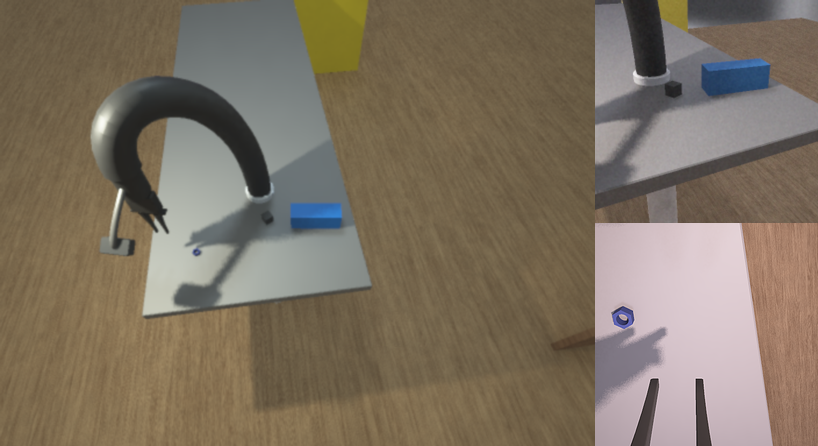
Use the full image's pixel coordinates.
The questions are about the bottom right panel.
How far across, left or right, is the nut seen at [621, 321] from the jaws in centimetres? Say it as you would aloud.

left: seven centimetres

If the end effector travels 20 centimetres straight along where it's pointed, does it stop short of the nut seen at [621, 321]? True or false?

false

